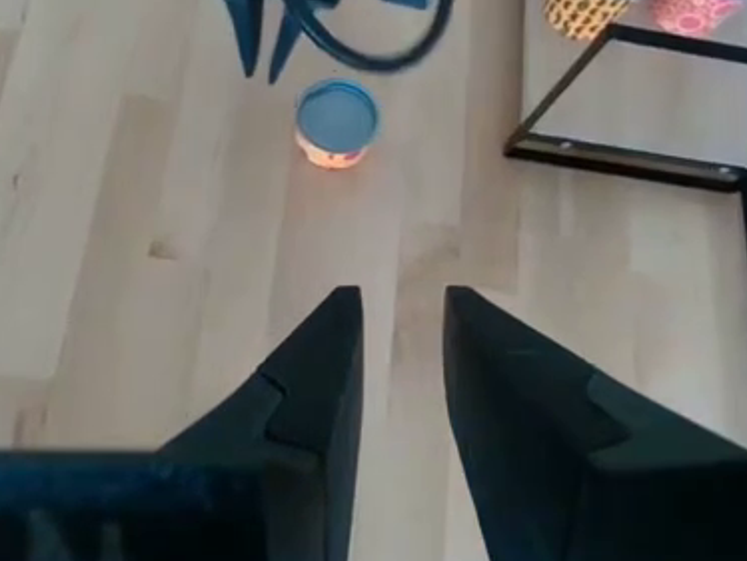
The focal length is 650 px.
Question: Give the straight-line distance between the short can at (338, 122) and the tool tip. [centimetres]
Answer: 40.1

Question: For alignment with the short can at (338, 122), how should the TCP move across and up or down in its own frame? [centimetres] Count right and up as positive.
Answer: [-0.2, -5.9]

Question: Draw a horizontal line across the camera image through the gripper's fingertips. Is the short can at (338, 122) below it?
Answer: no

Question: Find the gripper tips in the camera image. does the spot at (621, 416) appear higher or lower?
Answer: lower

